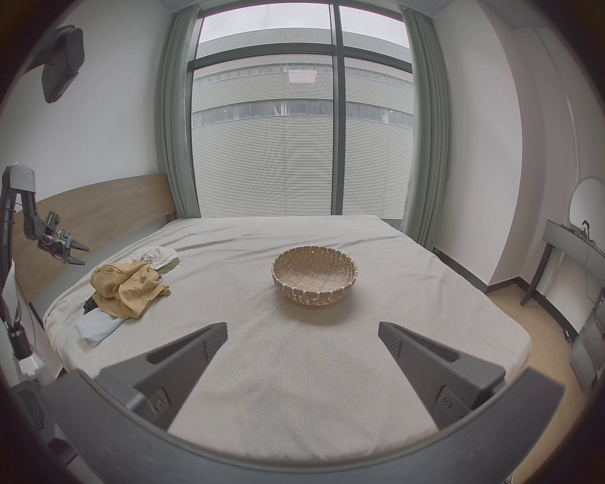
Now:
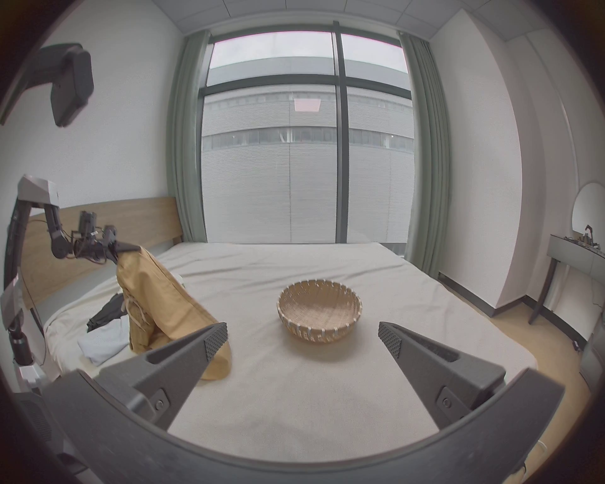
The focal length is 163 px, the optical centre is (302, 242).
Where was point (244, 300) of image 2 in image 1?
[239, 269]
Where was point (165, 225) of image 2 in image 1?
[158, 203]
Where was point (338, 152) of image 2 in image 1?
[335, 125]
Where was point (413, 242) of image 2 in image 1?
[409, 216]
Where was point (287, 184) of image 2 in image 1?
[282, 157]
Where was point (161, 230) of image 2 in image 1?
[153, 207]
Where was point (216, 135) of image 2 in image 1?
[207, 110]
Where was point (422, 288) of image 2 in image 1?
[417, 259]
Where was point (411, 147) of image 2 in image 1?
[410, 123]
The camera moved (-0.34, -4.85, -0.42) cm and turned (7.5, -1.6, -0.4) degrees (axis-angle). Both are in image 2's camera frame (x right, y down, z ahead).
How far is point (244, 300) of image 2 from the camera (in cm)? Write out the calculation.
Match in image 1: (239, 269)
Lens distortion: small
Without the rotation = (239, 269) rotated by (-7.5, 1.6, 0.4) degrees = (242, 291)
Parallax in y = 291 - 300 = -9 px, too small to triangulate
Depth ~ 63.4 cm
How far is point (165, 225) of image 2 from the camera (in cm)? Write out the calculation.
Match in image 1: (158, 203)
Lens distortion: too large to triangulate
Depth ~ 120.9 cm
